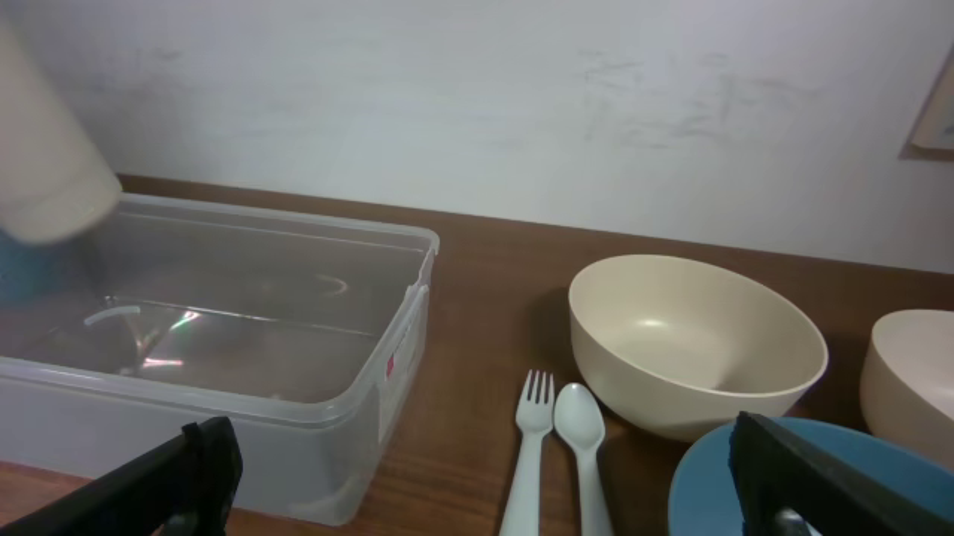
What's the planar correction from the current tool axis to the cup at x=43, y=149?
Just 0.248 meters left and 0.018 meters up.
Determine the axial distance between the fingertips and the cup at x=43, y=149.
That'd be 0.205 meters.
